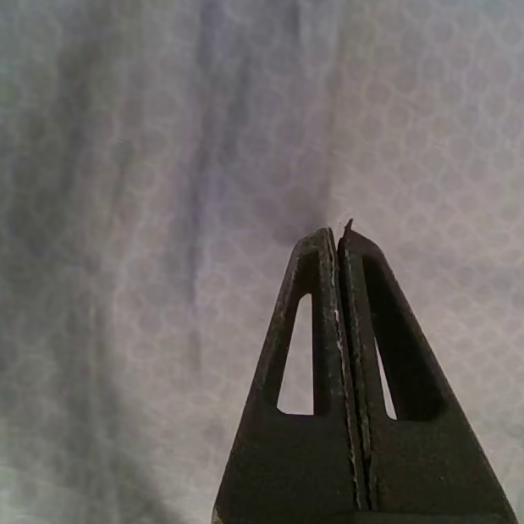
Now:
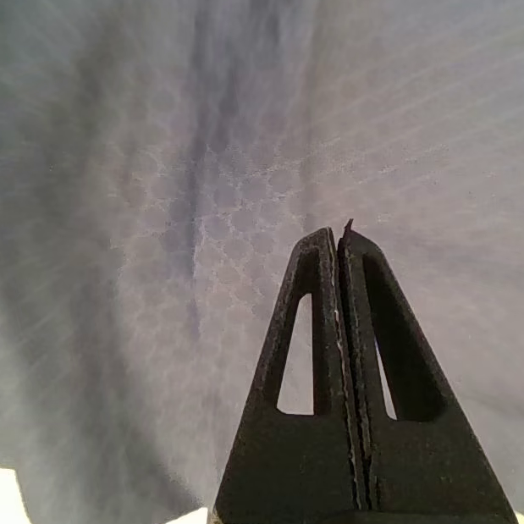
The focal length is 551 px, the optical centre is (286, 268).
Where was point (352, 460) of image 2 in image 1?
on the gripper
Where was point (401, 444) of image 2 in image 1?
on the gripper
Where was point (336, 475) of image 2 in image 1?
on the gripper
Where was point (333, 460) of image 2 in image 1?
on the gripper
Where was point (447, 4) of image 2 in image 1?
out of view
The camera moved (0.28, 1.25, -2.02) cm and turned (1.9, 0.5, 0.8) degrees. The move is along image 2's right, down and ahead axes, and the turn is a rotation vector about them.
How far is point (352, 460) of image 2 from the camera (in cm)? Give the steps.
In image 1: it moves with the camera, so can't triangulate
Estimated depth ≈ 7.7 cm
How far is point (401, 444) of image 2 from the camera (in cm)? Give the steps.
In image 1: it moves with the camera, so can't triangulate
Estimated depth ≈ 7.8 cm
